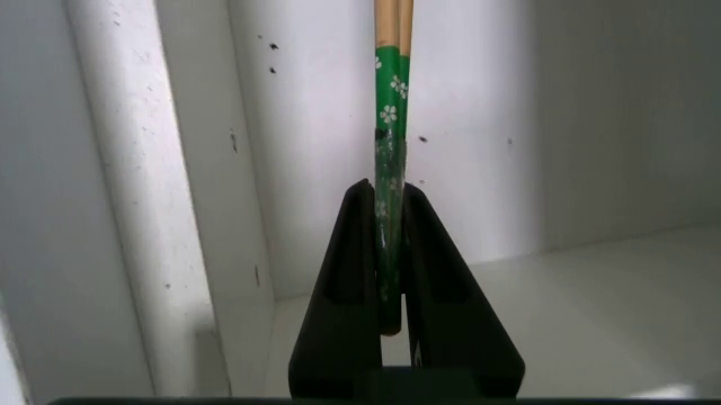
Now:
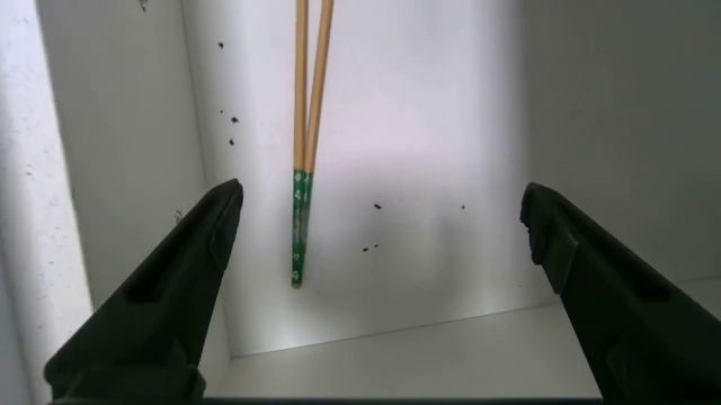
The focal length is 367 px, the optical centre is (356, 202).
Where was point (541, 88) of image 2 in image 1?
[555, 20]
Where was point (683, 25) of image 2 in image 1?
out of view
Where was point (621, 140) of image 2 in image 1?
[638, 76]
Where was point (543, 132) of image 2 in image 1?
[557, 68]
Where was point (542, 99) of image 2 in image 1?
[556, 32]
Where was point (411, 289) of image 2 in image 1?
hidden
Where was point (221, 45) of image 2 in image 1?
out of view
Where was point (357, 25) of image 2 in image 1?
out of view
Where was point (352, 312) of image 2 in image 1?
hidden
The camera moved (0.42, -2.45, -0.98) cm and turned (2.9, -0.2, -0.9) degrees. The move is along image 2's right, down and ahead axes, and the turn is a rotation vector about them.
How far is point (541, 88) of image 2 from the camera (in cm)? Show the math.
In image 1: (555, 20)
Lens distortion: small
Corrected for the turn = (555, 20) rotated by (-2.9, 0.2, 0.9) degrees = (555, 45)
Parallax in y = 45 − 88 = -43 px
Pixels from centre = 45 − 202 = -157 px
Depth = (focal length × move down − pixels from centre × move ahead) / parallax = (367 × (-2.45) − (-157) × (-0.98)) / (-43) = (-899.15 − 153.86) / (-43) = -1053.01 / (-43) = 24.5 cm
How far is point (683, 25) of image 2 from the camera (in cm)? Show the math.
In image 1: out of view, so can't triangulate
Depth ≈ 24.3 cm
